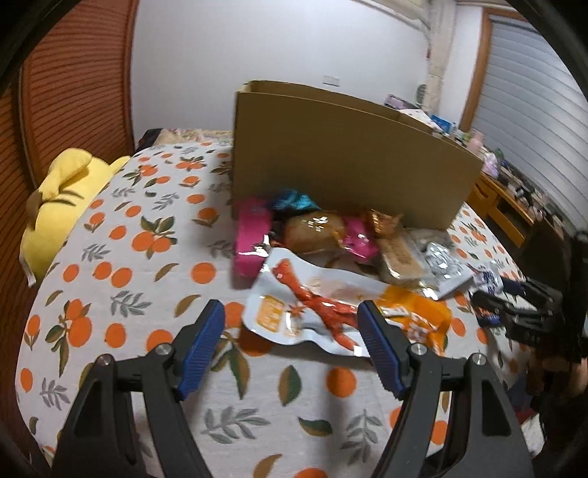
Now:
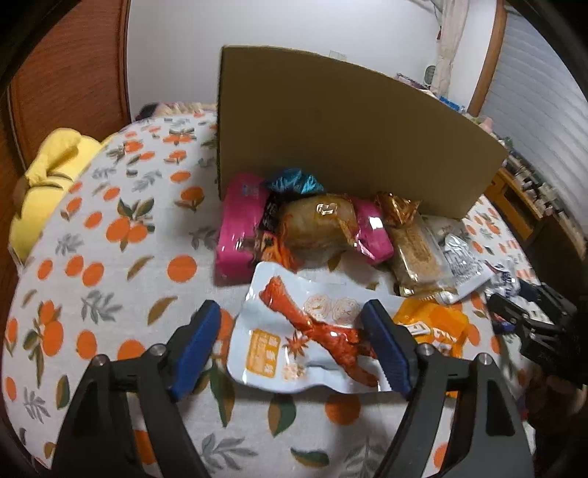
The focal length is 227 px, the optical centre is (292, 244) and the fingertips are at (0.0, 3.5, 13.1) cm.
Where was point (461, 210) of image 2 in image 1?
[443, 222]
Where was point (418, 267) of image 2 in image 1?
[401, 269]
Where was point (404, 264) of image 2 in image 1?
[388, 266]
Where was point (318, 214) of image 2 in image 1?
[314, 226]
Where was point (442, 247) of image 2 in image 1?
[424, 253]
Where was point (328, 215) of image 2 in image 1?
[323, 226]
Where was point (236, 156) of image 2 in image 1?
[246, 183]
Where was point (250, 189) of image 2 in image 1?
[259, 209]
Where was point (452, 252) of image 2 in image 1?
[433, 256]
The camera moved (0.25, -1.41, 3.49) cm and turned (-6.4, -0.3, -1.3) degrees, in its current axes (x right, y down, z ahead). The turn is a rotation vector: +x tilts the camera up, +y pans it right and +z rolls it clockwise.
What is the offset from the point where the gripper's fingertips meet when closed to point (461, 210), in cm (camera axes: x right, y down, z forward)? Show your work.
Same point in image 1: (443, 222)
Lens distortion: too large to triangulate
Depth by eye ~ 23.2 cm
Right of the camera ~ 22.0 cm
Down from the camera ~ -4.4 cm
From the fingertips = (right, down, depth) - fingertips = (22.0, -4.4, 23.2) - (0.0, 3.5, 13.1) = (22.0, -7.9, 10.1) cm
Is that point where the fingertips would close? no
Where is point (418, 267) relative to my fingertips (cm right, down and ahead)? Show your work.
Same point in image 1: (401, 269)
Lens distortion: large, but it has little effect on this depth
With the camera's turn undone = (401, 269) rotated by (6.4, 0.3, 1.3) degrees = (401, 246)
Parallax in y = 246 - 267 = -21 px
Pixels from centre = 246 - 244 = 2 px
Depth = (focal length * move down - pixels from centre * move ahead) / parallax = (227 * (-1.41) - 2 * 3.49) / (-21) = (-320.07 - 6.98) / (-21) = -327.05 / (-21) = 15.6 cm
Right of the camera ~ 9.8 cm
Down from the camera ~ 1.8 cm
From the fingertips = (right, down, depth) - fingertips = (9.8, 1.8, 15.6) - (0.0, 3.5, 13.1) = (9.8, -1.7, 2.5) cm
Is that point where the fingertips would close? no
